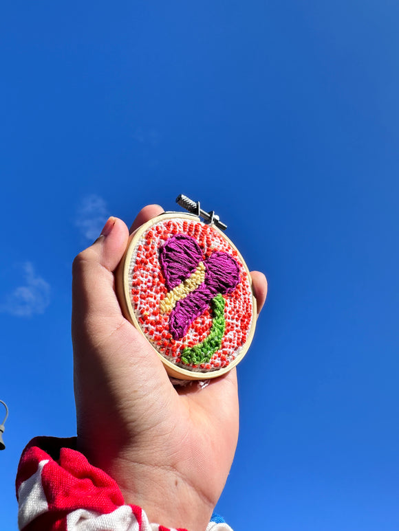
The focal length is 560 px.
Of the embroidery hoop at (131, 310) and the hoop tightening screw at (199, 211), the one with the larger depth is the hoop tightening screw.
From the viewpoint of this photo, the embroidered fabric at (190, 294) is 11 inches away.
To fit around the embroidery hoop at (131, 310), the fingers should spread 3 inches.
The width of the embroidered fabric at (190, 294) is 3 inches.
